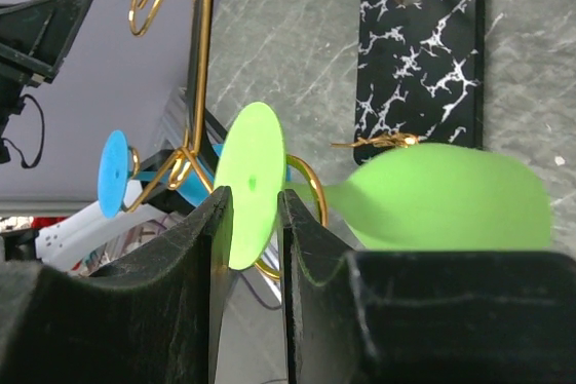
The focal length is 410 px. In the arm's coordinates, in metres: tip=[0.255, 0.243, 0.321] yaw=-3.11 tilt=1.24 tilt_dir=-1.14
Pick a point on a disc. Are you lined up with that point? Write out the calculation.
Disc: pixel (115, 157)
Going straight down, the gripper lands at: (533, 205)
Offset right in the picture ≈ -0.225 m
Offset up in the picture ≈ 0.038 m
Picture right, in the arm's axes = (cos(yaw), sin(yaw)) = (cos(-3.11), sin(-3.11)) = (-1.000, -0.032)
Picture up, in the arm's axes = (-sin(yaw), cos(yaw)) = (0.032, -1.000)
Move = offset right × picture right + offset up × picture up = -0.225 × (-1.000, -0.032) + 0.038 × (0.032, -1.000) = (0.226, -0.031) m
Goal = tip + move = (0.255, 0.243) + (0.226, -0.031) = (0.481, 0.212) m
Distance to move = √(0.226² + (-0.031)²) = 0.228 m
Lined up (within 0.02 m)? 0.228 ≥ 0.02, so no
